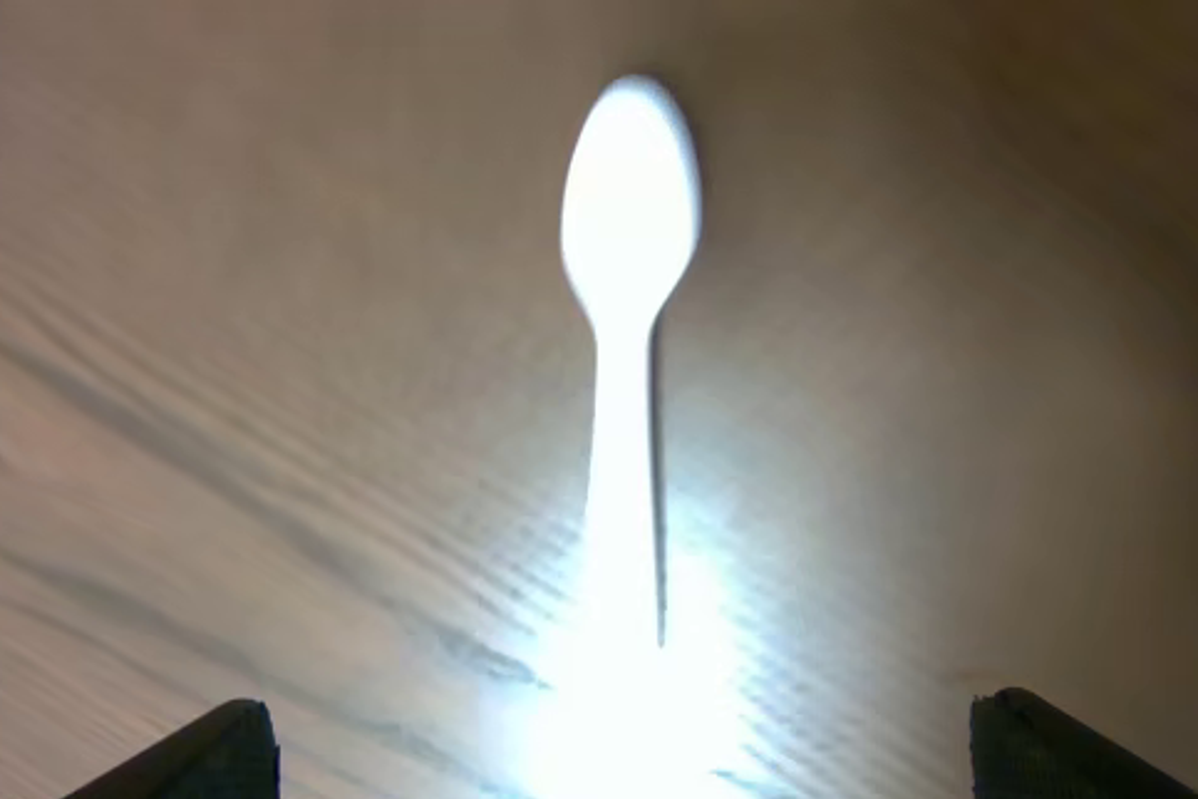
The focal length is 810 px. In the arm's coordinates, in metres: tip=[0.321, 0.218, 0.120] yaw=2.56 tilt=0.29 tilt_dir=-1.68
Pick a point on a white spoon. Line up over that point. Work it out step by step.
White spoon: at (628, 212)
Going straight down, the gripper lands at: (703, 479)
Error right in the picture ≈ -0.020 m
Error up in the picture ≈ 0.071 m
Picture right, in the arm's axes = (cos(yaw), sin(yaw)) = (cos(2.56), sin(2.56)) = (-0.836, 0.549)
Picture up, in the arm's axes = (-sin(yaw), cos(yaw)) = (-0.549, -0.836)
Move = error right · picture right + error up · picture up = -0.020 · (-0.836, 0.549) + 0.071 · (-0.549, -0.836) = (-0.022, -0.070) m
Target = tip + move = (0.321, 0.218) + (-0.022, -0.070) = (0.299, 0.148) m
Distance to move = √((-0.022)² + (-0.070)²) = 0.073 m
Already lined up (within 0.02 m)? 0.073 ≥ 0.02, so no
